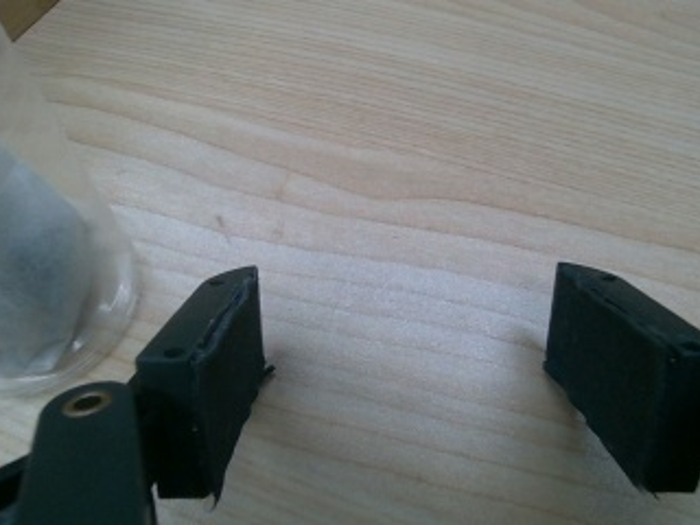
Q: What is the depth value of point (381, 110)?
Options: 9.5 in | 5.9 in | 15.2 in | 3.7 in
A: 5.9 in
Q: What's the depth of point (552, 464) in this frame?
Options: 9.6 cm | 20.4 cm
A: 9.6 cm
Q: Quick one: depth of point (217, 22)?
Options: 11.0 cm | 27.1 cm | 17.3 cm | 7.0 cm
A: 17.3 cm
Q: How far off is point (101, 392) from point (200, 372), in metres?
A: 0.014 m
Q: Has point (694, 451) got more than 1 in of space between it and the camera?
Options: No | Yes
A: Yes
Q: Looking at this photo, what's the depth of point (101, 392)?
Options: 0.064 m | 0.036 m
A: 0.064 m
